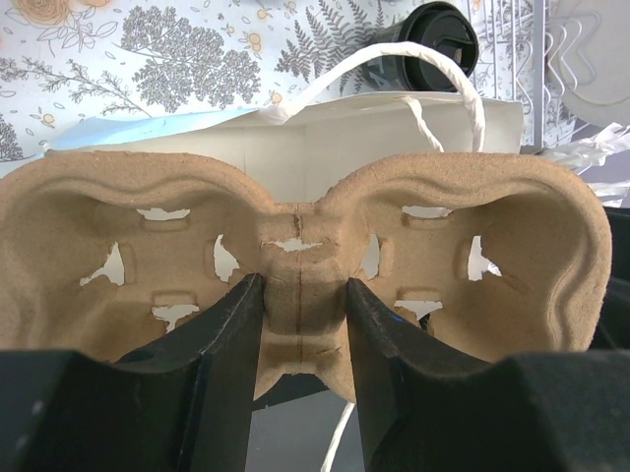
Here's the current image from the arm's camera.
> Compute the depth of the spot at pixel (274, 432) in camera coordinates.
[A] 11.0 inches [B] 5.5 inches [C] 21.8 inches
C
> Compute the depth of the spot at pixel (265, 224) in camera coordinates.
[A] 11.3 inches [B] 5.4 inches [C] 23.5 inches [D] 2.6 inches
B
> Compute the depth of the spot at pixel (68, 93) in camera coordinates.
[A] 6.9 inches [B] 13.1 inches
B
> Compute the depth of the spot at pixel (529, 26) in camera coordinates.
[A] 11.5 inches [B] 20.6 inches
B
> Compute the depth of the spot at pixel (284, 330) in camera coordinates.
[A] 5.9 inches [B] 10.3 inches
A
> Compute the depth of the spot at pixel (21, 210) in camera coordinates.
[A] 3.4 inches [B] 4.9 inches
B
